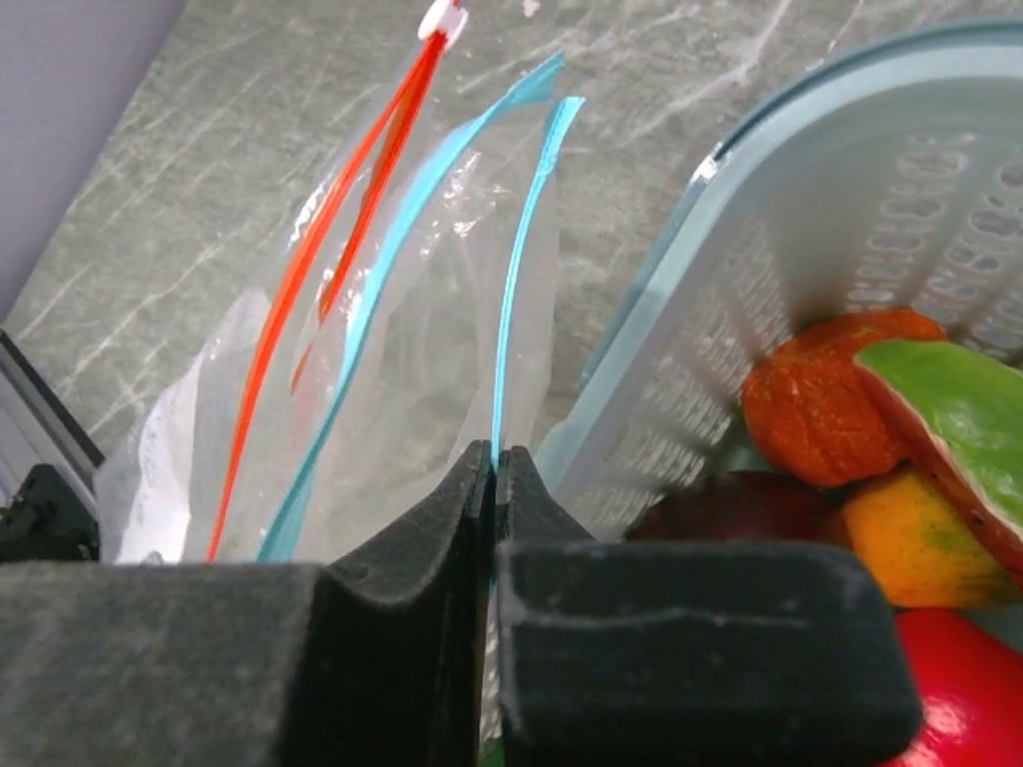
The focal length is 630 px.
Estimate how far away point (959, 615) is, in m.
0.224
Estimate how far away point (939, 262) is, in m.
0.205
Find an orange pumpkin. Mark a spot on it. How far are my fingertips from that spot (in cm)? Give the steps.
Where the fingertips would meet: at (510, 450), depth ≈ 14.9 cm
Orange pumpkin: at (816, 424), depth ≈ 22.2 cm
Forward = object depth - fingertip depth = 22.2 - 14.9 = 7.3 cm
Right of the fingertips ≈ 10.7 cm
Down from the fingertips ≈ -0.1 cm
Total distance = sqrt(forward^2 + right^2 + down^2) = sqrt(7.3^2 + 10.7^2 + (-0.1)^2) = 13.0 cm
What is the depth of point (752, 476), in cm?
24.2
